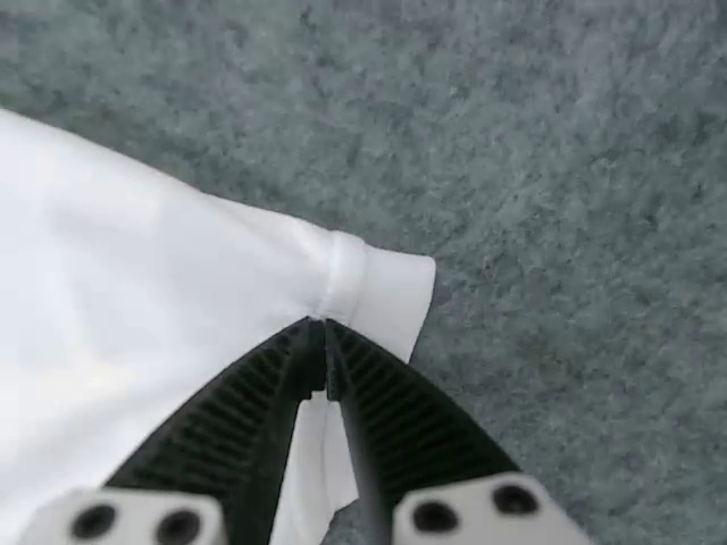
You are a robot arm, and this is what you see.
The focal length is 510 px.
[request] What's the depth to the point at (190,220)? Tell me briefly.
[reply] Roughly 0.110 m from the viewpoint.
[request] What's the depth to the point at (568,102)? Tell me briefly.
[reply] Roughly 0.113 m from the viewpoint.
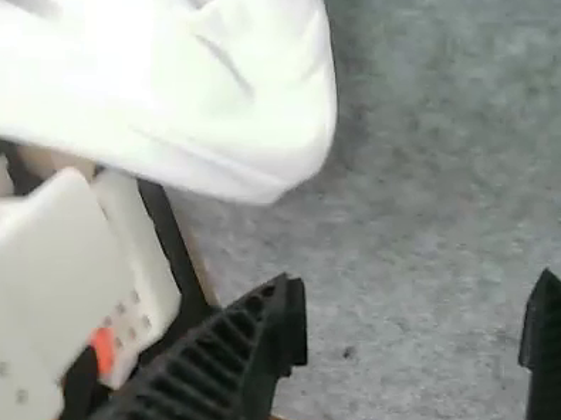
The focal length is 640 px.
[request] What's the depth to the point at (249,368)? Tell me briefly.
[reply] Roughly 0.103 m from the viewpoint.
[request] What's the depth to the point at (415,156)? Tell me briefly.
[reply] Roughly 0.180 m from the viewpoint.
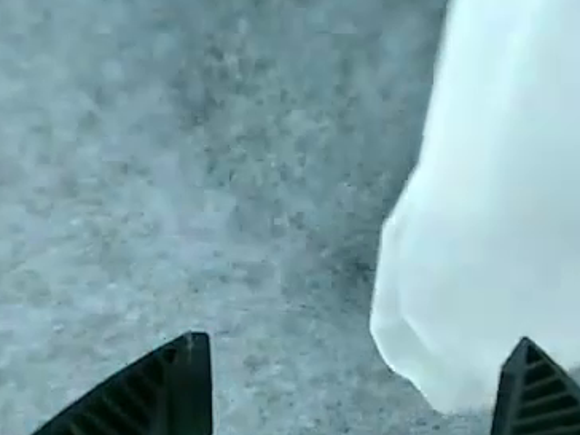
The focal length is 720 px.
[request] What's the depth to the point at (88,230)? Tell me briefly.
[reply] Roughly 0.139 m from the viewpoint.
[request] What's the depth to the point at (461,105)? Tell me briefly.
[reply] Roughly 0.129 m from the viewpoint.
